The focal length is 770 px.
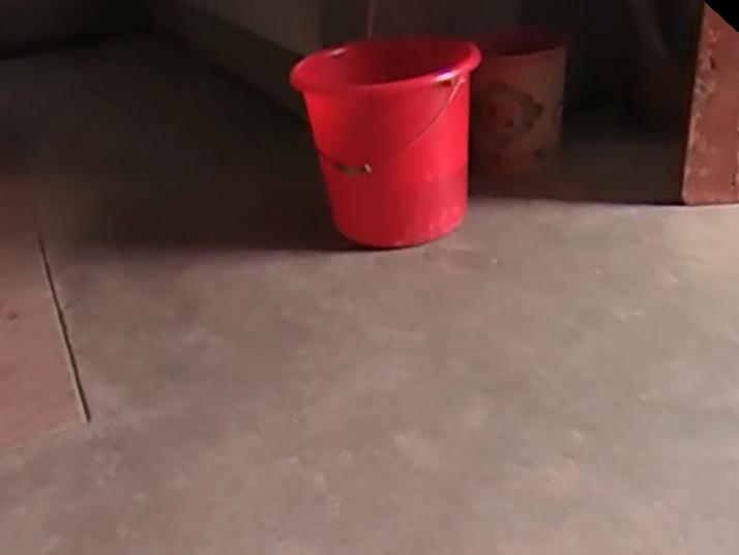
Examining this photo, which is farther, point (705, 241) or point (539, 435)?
point (705, 241)

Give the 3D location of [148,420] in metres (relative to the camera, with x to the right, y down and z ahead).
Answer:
(-0.333, 0.216, 1.156)

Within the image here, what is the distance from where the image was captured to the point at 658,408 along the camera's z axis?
106.4cm

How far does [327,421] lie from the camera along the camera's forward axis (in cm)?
111.6

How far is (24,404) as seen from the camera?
1.203 m

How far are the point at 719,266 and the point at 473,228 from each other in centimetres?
48.2

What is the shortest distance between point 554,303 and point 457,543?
0.536 metres

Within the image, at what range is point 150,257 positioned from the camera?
1.714m

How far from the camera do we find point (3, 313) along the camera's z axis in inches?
57.77

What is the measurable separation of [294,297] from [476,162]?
595 millimetres

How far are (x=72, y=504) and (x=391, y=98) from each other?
2.772 feet

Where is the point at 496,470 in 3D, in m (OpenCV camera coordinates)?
(0.165, 0.252, 1.001)

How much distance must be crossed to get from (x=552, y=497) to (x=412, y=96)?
29.81 inches

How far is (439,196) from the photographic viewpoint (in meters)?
1.526

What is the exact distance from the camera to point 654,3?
1981 mm

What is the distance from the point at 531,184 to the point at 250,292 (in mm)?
720

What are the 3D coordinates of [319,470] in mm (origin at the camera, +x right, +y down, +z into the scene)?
(-67, 259, 1028)

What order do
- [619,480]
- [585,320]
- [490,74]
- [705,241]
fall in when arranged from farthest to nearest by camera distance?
[490,74] > [705,241] > [585,320] > [619,480]

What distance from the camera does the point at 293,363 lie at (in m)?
1.248

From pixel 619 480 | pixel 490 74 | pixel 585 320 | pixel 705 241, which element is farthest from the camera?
pixel 490 74

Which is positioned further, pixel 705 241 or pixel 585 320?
pixel 705 241

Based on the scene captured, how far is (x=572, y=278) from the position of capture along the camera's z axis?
4.545ft
